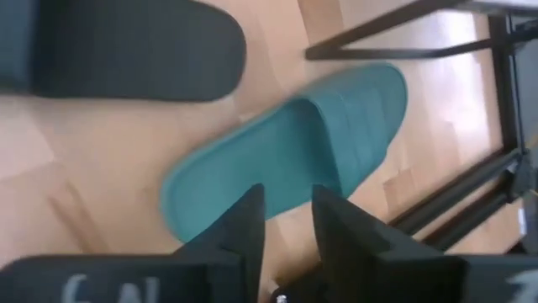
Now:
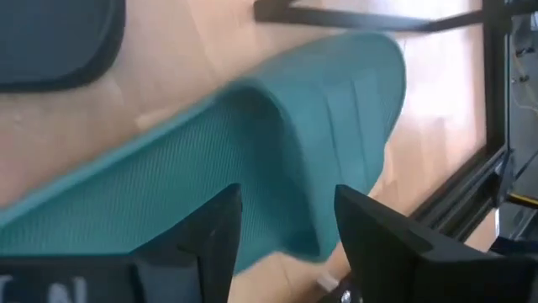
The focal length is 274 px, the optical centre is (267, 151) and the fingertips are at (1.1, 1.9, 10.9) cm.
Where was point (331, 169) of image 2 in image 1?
[349, 150]
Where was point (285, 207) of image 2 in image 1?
[323, 169]
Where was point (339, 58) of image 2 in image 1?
[358, 82]
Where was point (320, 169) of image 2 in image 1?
[342, 150]
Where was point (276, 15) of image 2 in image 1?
[321, 55]
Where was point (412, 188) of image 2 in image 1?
[427, 175]
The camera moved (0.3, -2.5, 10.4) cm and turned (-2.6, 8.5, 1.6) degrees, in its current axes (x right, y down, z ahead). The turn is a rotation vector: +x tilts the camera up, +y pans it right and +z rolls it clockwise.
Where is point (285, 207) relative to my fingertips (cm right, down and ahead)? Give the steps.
In image 1: (323, 169)
Lens distortion: small
Without the rotation = (323, 169) rotated by (2.6, -8.5, -1.6) degrees = (282, 155)
Shift in y = 155 - 207 = -52 px
Pixels from centre = 155 - 151 = 4 px
Depth = (focal length * move down - pixels from centre * move ahead) / shift = (274 * (-2.5) - 4 * 10.4) / (-52) = (-685 - 41.6) / (-52) = -726.6 / (-52) = 14.0 cm
Right of the camera = (x - centre x) * depth / focal length = (285 - 267) * 14.0 / 274 = 0.9 cm
Down from the camera = (y - centre y) * depth / focal length = (207 - 151) * 14.0 / 274 = 2.9 cm
From the fingertips = (right, down, depth) - fingertips = (0.9, 2.9, 14.0) - (1.1, 1.9, 10.9) = (-0.2, 1.0, 3.1) cm
Between the fingers? no
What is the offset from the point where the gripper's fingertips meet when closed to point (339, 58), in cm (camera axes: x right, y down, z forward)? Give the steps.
In image 1: (358, 82)
Lens distortion: small
Without the rotation = (358, 82) rotated by (2.6, -8.5, -1.6) degrees = (313, 69)
Shift in x = 313 - 339 = -26 px
Pixels from centre = 313 - 267 = 46 px
Depth = (focal length * move right - pixels from centre * move ahead) / shift = (274 * 0.3 - 46 * 10.4) / (-26) = (82.2 - 478.4) / (-26) = -396.2 / (-26) = 15.2 cm
Right of the camera = (x - centre x) * depth / focal length = (339 - 267) * 15.2 / 274 = 4.0 cm
Down from the camera = (y - centre y) * depth / focal length = (58 - 151) * 15.2 / 274 = -5.2 cm
From the fingertips = (right, down, depth) - fingertips = (4.0, -5.2, 15.2) - (1.1, 1.9, 10.9) = (2.9, -7.1, 4.3) cm
Between the fingers? no
